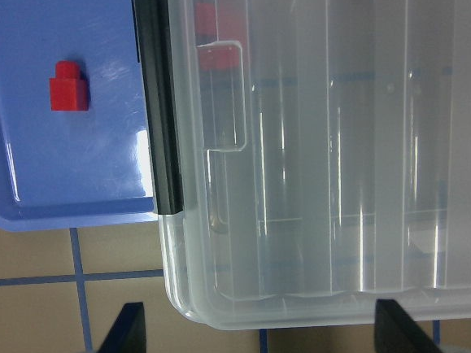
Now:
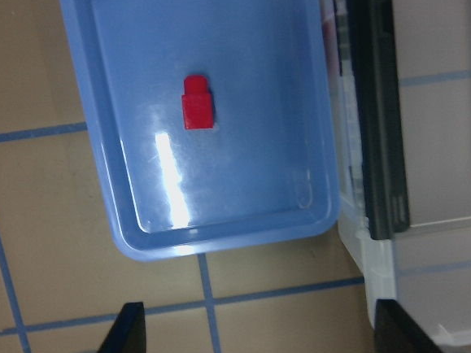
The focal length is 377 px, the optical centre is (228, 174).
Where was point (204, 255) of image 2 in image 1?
[76, 231]
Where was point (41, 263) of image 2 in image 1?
out of view
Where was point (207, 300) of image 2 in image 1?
[77, 275]
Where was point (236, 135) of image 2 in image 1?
[109, 121]
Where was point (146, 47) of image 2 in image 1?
[27, 33]
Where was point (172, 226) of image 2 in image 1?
[45, 201]
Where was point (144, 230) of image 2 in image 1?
[18, 203]
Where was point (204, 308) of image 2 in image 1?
[74, 282]
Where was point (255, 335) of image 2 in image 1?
hidden
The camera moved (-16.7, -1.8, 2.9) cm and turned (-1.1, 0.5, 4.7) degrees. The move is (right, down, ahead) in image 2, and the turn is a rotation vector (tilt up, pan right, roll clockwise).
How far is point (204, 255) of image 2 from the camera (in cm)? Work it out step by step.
In image 1: (76, 231)
Lens distortion: small
Corrected for the turn = (76, 231) rotated by (1.1, -0.5, -4.7) degrees = (78, 236)
Shift in x = 78 - 204 = -126 px
Pixels from centre = 78 - 228 = -150 px
Depth = (focal length * move right - pixels from centre * move ahead) / shift = (377 * (-16.7) - (-150) * 2.9) / (-126) = (-6295.9 - (-435)) / (-126) = -5860.9 / (-126) = 46.5 cm
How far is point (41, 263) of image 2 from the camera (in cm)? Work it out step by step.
In image 1: out of view, so can't triangulate
Depth by eye ~ 45.8 cm
